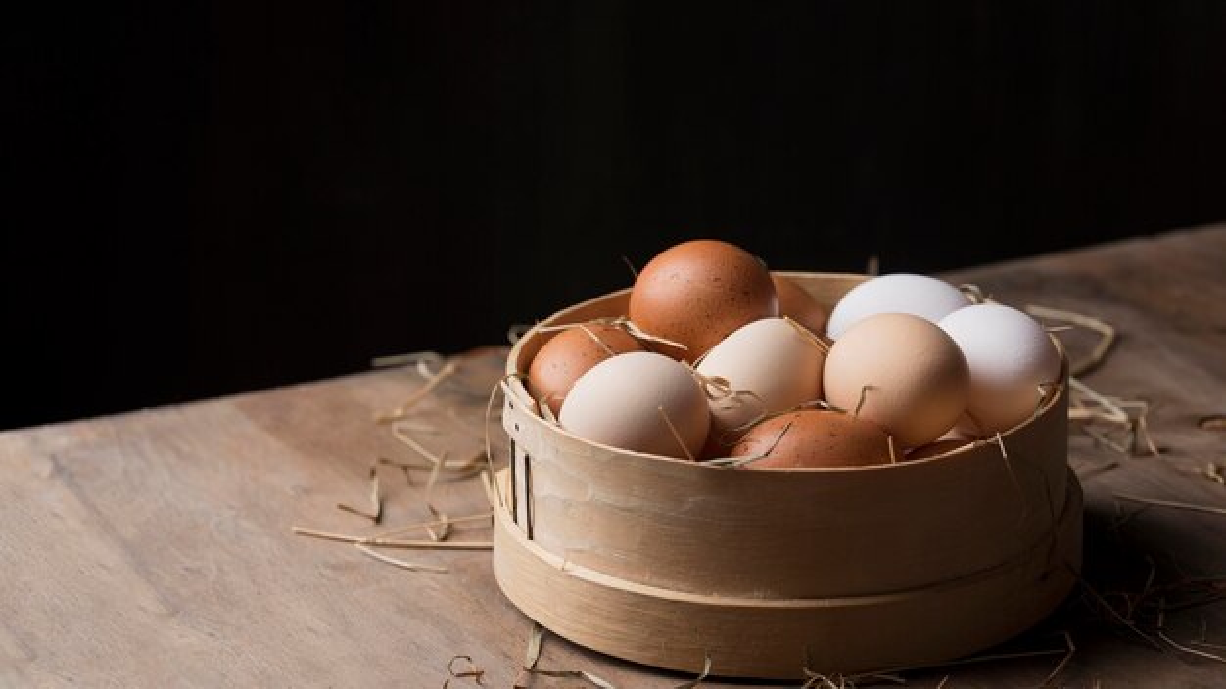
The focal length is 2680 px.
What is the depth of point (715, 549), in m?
0.857
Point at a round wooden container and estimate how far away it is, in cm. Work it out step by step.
Position in the image: (782, 545)
Opposite edges: (500, 533), (1076, 556)
Apparent span = sqrt((1076 - 500)^2 + (556 - 533)^2) = 576 px
Actual span ≈ 18.7 cm
Depth = focal length * actual span / apparent span = 2680 * 18.7 / 576 = 87.0 cm
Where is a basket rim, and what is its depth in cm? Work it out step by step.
Position in the image: (531, 404)
Opposite edges: (504, 376), (1044, 415)
Apparent span = sqrt((1044 - 504)^2 + (415 - 376)^2) = 541 px
Actual span ≈ 18.6 cm
Depth = focal length * actual span / apparent span = 2680 * 18.6 / 541 = 92.1 cm
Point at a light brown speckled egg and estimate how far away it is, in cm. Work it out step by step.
Position in the image: (702, 294)
Opposite edges: (631, 306), (772, 282)
Apparent span = sqrt((772 - 631)^2 + (306 - 282)^2) = 143 px
Actual span ≈ 5.1 cm
Depth = focal length * actual span / apparent span = 2680 * 5.1 / 143 = 95.6 cm
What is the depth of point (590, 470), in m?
0.867
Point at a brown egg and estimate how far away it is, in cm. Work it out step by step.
Position in the image: (813, 441)
Opposite edges: (733, 447), (888, 441)
Apparent span = sqrt((888 - 733)^2 + (447 - 441)^2) = 155 px
Actual span ≈ 5.0 cm
Depth = focal length * actual span / apparent span = 2680 * 5.0 / 155 = 86.5 cm
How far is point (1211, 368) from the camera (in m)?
1.155
